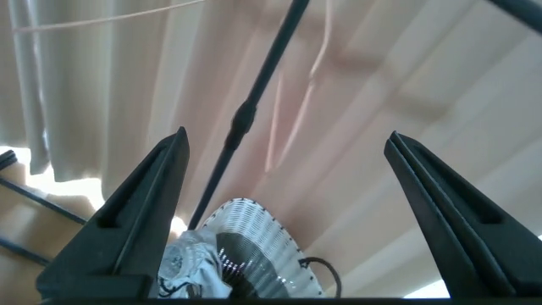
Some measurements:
Work out how far point (228, 80) is from point (158, 41). (Unit: millimetres) Roughly is fine.
=> 171 mm or so.
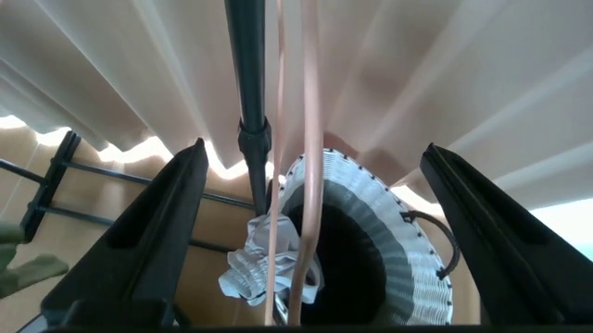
Work out how far point (338, 269) is from point (289, 239). (Unit: millimetres) Roughly is fine.
=> 411 mm or so.
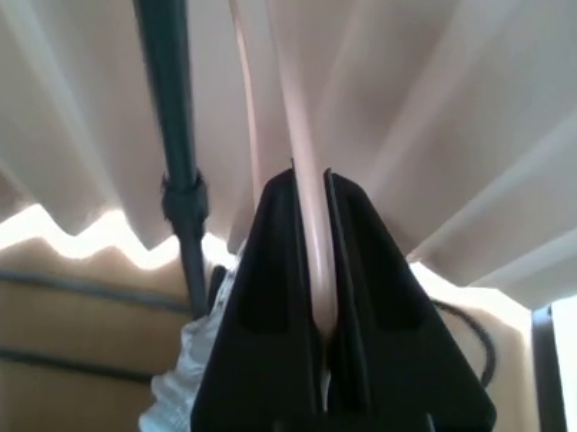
Work out how far point (530, 272) is from point (115, 133). (Unit: millimetres) Roughly is fine.
=> 825 mm or so.
